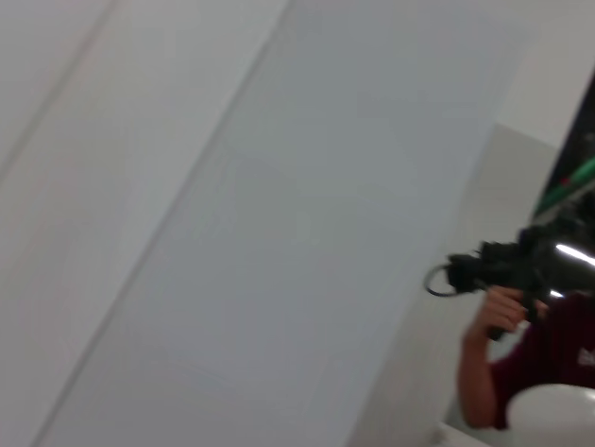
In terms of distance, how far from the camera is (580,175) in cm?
234.1

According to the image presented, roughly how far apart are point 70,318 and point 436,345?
1.258 metres

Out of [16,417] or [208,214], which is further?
[208,214]

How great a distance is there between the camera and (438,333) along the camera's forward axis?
172.4 centimetres

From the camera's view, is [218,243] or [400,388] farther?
[400,388]

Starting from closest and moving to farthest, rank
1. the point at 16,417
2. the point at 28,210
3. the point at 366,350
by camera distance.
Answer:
the point at 28,210, the point at 16,417, the point at 366,350

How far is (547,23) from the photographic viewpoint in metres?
1.533

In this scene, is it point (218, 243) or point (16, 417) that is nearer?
point (16, 417)

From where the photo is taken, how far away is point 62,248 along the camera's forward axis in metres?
0.618

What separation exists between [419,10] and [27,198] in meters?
0.641

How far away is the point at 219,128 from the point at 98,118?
30.0 cm

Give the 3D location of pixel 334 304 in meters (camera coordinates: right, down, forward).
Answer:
(0.054, 0.118, 0.831)

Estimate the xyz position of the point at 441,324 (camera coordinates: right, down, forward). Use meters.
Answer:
(0.428, 0.301, 1.721)

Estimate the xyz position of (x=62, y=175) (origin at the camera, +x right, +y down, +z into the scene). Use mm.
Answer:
(-227, -47, 558)

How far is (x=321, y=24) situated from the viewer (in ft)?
2.905

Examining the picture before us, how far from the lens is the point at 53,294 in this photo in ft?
2.108

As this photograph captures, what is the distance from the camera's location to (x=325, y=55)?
2.882 feet

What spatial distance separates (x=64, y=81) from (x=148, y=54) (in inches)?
5.01

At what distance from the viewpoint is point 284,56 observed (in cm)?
87.7

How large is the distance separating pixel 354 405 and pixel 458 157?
39.4cm

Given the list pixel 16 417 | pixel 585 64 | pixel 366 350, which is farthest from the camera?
pixel 585 64

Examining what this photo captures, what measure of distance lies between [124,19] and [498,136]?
113.7 cm

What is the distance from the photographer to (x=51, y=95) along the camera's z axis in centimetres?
48.9
